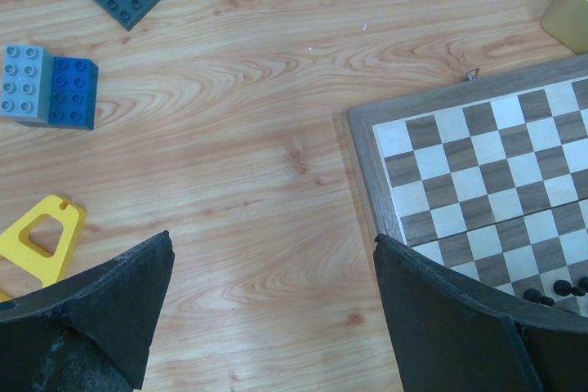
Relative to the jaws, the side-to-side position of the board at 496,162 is 9 inches right.
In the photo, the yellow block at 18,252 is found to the left of the gripper.
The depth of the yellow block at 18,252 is 12 inches.
